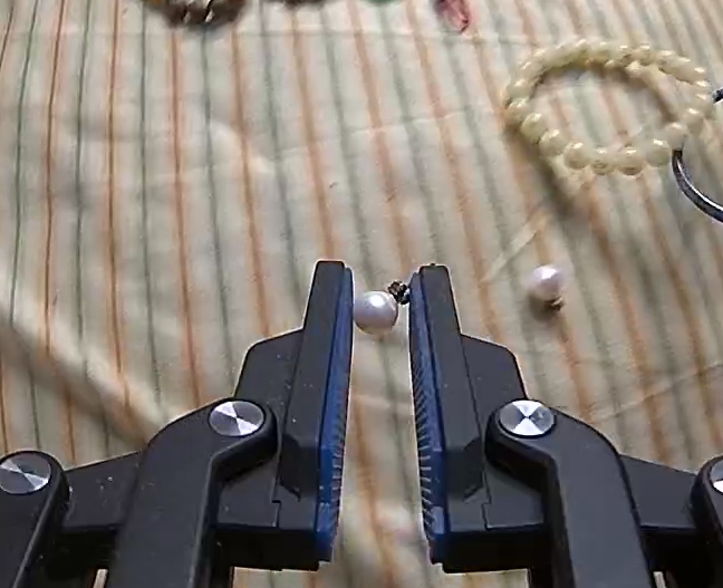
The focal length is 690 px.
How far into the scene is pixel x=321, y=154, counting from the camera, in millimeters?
Estimated at 186 millimeters.
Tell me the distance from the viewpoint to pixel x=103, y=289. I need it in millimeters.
Maybe 170 millimeters.
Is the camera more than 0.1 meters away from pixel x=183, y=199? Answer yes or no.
Yes.
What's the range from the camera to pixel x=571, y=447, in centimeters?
Somewhere near 7.6 centimeters.
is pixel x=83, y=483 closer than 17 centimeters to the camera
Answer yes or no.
Yes.
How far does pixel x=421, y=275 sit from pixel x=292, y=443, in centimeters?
Straight line: 5.0 centimeters.
